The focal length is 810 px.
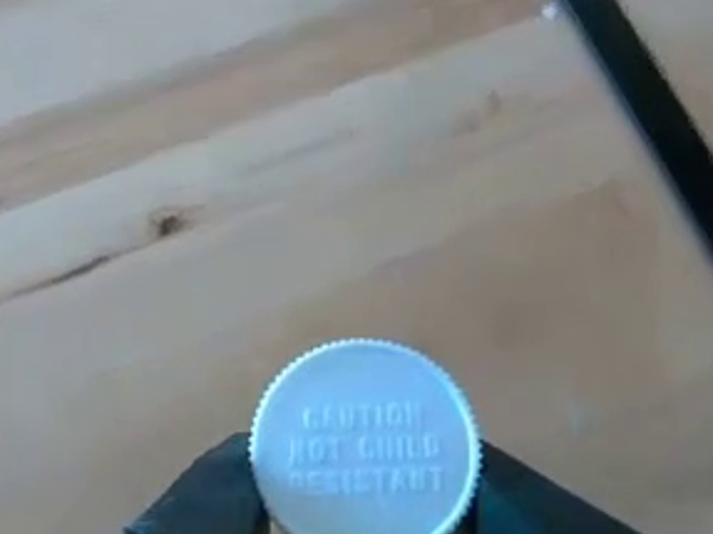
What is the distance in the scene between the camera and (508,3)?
19.7 cm

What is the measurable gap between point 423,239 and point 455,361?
0.028 m

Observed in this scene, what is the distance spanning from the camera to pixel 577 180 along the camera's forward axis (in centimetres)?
18.0

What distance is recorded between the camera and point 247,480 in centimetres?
8.7

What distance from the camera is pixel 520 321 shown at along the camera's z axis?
169 millimetres

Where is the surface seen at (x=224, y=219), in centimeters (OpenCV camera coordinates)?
(-2.9, -1.0, 17.8)

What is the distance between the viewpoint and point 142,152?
18.5 cm

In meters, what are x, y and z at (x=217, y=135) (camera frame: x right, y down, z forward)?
(-0.032, -0.030, 0.186)

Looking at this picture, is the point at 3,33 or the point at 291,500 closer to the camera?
the point at 291,500

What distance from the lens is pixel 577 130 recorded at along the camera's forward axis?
0.185 meters

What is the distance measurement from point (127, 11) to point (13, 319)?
8.1 cm

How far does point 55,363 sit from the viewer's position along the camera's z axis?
16.7cm

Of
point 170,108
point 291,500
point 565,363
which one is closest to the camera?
point 291,500

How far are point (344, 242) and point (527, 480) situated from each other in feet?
0.307

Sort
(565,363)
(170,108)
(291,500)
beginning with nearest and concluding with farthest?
(291,500)
(565,363)
(170,108)

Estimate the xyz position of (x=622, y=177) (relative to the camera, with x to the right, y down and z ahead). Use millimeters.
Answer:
(57, -19, 180)

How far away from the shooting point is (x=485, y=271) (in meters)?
0.173

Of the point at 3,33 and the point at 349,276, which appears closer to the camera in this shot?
the point at 349,276

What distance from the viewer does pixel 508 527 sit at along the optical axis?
0.080 m

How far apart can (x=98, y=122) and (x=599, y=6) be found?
0.120 meters

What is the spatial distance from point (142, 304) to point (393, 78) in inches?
3.04

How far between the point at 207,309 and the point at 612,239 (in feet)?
0.286

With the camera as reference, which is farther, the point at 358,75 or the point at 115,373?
the point at 358,75
